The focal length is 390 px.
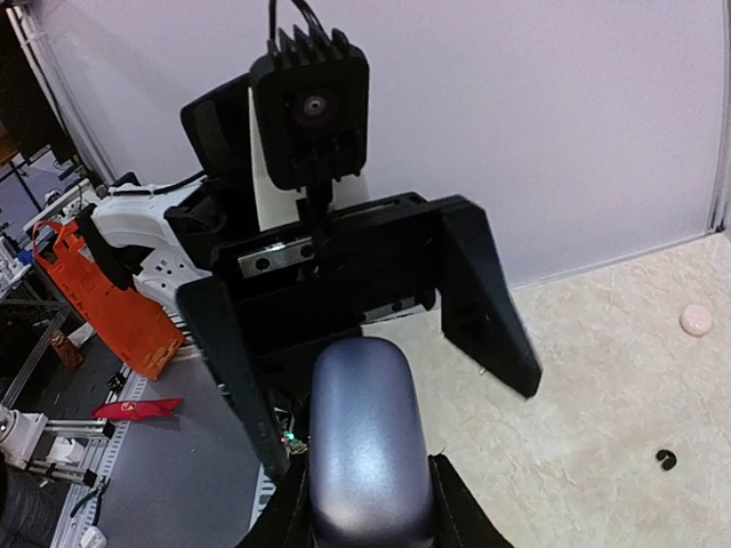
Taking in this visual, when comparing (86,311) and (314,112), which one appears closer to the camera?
(314,112)

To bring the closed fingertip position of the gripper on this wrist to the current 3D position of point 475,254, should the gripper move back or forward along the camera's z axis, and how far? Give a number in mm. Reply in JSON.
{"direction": "forward", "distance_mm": 55}

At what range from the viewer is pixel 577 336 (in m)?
0.485

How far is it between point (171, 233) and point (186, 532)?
0.433m

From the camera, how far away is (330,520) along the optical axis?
0.066 metres

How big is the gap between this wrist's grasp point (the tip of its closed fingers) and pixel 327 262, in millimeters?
90

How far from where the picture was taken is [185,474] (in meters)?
0.506

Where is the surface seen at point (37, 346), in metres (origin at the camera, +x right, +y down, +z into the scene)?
(-2.707, 0.609, 2.358)

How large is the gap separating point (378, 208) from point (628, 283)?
53.1 centimetres

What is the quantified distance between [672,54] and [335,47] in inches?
23.17

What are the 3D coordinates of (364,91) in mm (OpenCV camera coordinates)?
(-1, -59, 118)

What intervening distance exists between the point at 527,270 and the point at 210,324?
604 millimetres

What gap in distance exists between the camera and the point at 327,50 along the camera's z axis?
0.104m

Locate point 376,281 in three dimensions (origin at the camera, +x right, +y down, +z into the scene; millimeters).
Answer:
(4, 4, 175)

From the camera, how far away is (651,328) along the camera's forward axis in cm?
44.3

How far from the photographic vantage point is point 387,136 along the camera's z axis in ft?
1.653

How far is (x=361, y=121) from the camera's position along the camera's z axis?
0.419 feet

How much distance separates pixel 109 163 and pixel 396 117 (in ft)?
1.515

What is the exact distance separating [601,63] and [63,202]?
0.993 m

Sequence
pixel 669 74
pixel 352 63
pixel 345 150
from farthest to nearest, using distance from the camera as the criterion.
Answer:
pixel 669 74
pixel 345 150
pixel 352 63

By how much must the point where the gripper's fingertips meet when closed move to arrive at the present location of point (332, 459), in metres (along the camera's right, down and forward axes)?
(-0.008, -0.013, -0.017)

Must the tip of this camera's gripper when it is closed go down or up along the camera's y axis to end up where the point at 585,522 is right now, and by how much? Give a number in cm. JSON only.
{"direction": "down", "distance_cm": 20.8}

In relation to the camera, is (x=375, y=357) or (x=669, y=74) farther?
(x=669, y=74)

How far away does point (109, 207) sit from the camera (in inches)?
13.31

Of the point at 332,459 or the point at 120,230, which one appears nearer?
the point at 332,459

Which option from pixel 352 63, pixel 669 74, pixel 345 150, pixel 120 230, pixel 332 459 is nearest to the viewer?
pixel 332 459

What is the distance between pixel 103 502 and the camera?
1.606 ft
